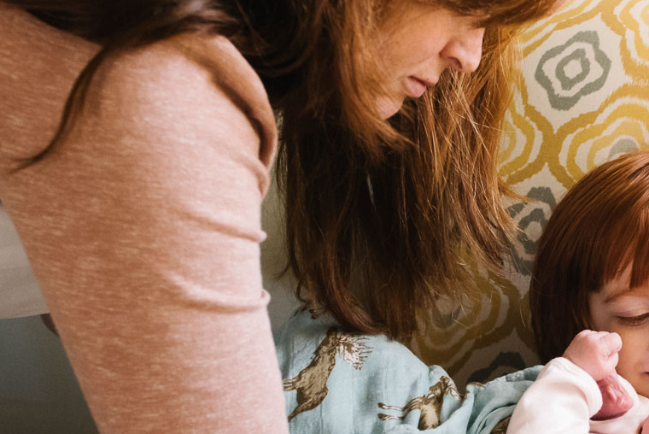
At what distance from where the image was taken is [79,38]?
1.84 ft

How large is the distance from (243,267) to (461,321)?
0.58 m

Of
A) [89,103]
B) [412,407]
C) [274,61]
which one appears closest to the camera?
[89,103]

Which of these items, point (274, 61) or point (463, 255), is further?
point (463, 255)

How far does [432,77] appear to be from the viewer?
75 centimetres

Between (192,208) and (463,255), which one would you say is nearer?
(192,208)

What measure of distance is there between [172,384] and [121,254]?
0.07 meters

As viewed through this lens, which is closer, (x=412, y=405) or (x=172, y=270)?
(x=172, y=270)

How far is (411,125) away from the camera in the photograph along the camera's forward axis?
3.11ft

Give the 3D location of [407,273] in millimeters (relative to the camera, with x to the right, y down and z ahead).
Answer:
(81, 55, 1012)

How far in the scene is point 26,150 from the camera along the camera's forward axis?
559 mm

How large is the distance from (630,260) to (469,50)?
0.30 meters

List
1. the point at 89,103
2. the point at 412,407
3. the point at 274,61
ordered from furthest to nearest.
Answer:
the point at 412,407
the point at 274,61
the point at 89,103

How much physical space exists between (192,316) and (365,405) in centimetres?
45

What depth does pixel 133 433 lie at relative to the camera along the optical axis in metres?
0.57

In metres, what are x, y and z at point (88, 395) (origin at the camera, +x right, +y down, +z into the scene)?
(-0.13, 0.10, 0.59)

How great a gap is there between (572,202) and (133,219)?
1.86ft

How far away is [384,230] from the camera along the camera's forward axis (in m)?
1.00

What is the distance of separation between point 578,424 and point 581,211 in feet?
0.71

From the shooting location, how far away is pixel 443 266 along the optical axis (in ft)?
3.29

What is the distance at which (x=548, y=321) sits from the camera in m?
1.02

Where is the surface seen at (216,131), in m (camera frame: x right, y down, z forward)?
(-0.06, -0.04, 0.56)

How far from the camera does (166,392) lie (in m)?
0.55
